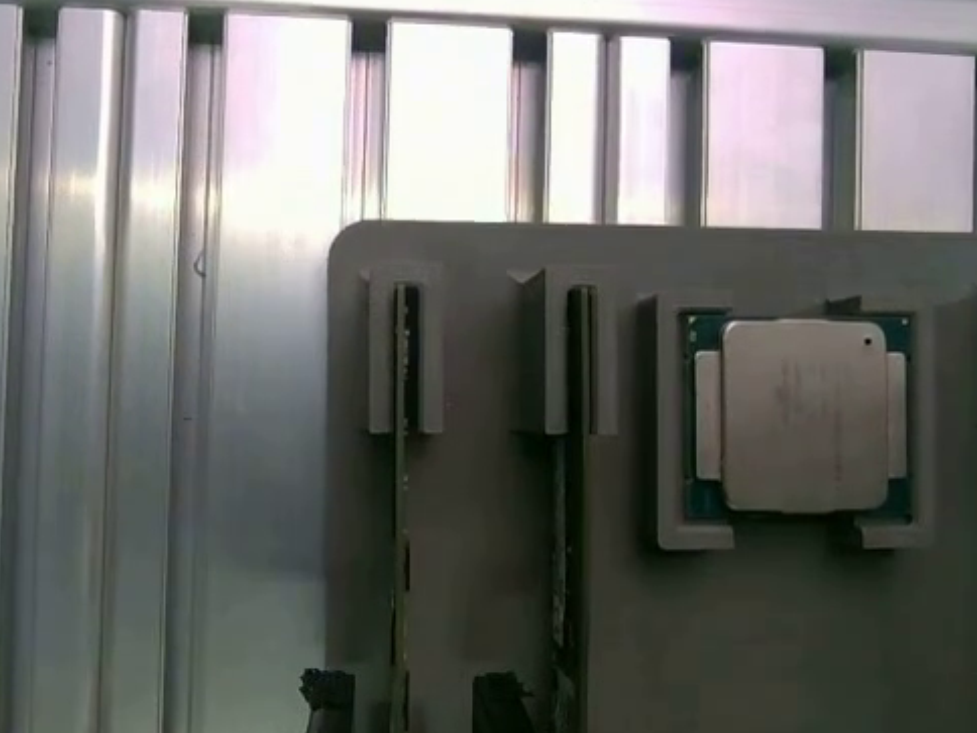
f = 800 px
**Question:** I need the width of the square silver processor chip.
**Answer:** approx. 3.8 centimeters

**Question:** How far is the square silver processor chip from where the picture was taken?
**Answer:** approx. 17.5 centimeters

